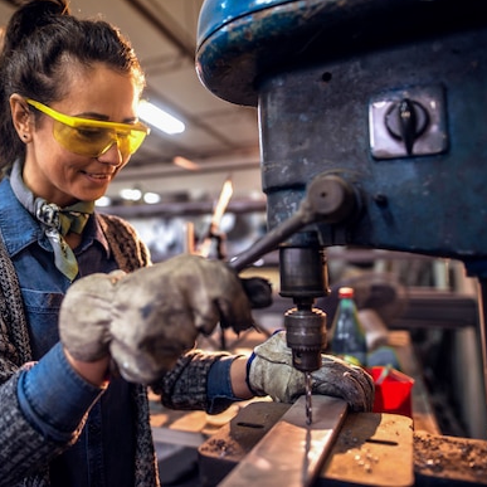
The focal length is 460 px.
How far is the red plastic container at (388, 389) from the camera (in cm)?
122.7
